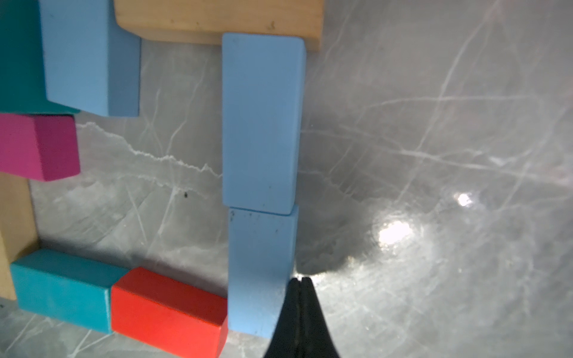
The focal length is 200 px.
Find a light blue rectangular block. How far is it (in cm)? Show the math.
Pixel: (260, 269)
Opposite edges: (228, 270), (292, 272)
Span in pixels = sqrt((292 - 228)^2 + (272 - 270)^2) = 64 px
Actual span ≈ 3.0 cm
Distance from the camera = focal length * actual span / span in pixels = 200 * 3.0 / 64 = 9.4 cm
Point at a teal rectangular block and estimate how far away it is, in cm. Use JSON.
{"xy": [61, 288], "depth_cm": 10.6}
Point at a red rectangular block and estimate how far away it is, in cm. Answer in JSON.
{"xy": [167, 313], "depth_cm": 10.0}
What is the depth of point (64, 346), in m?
0.141
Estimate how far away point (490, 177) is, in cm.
8.2
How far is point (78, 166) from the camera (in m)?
0.105
